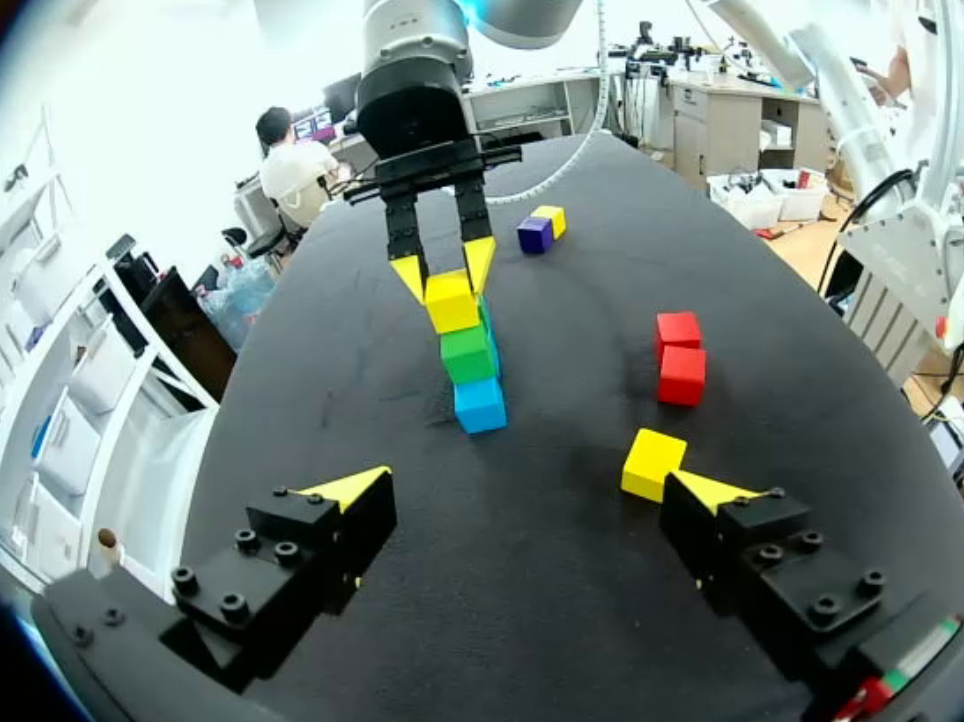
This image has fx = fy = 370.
Q: If the small red cube located at 682,365 were knocked straight sideways toward the closer of the photo's left and right edges, which edge would it head for, left or right?
A: right
Q: If a sonar at the camera pinged, whose echo would come back last, the purple cube located at 534,233 or the yellow cube located at 656,455?
A: the purple cube
Q: In OpenGL-style texture coordinates with v = 0 at the bottom of the image, which has the smaller v, the yellow cube located at 656,455 or the purple cube located at 534,233?
A: the yellow cube
Q: If this image were shown on a transparent display and viewed from its back, is the small red cube located at 682,365 to the right or left of the green cube located at 464,349?
A: left
Q: In this photo, which way should my eyes move to go from the yellow cube located at 656,455 to the green cube located at 464,349, right or left?
A: left
Q: If you faced the camera, which of your ears, left or right, would be nearer to the yellow cube located at 656,455?
A: left
